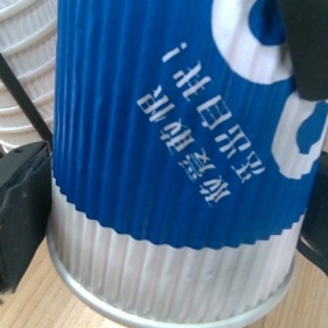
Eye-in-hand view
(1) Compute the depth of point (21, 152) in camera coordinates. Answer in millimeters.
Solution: Approximately 89 mm.
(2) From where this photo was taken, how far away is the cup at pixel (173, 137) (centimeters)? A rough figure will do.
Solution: Approximately 6 cm.
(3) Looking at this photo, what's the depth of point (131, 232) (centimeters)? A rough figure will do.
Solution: Approximately 6 cm.
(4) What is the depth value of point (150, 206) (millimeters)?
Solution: Approximately 62 mm.
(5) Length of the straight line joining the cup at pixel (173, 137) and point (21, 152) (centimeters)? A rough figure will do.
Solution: Approximately 6 cm.
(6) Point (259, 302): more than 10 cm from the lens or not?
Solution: Nope.
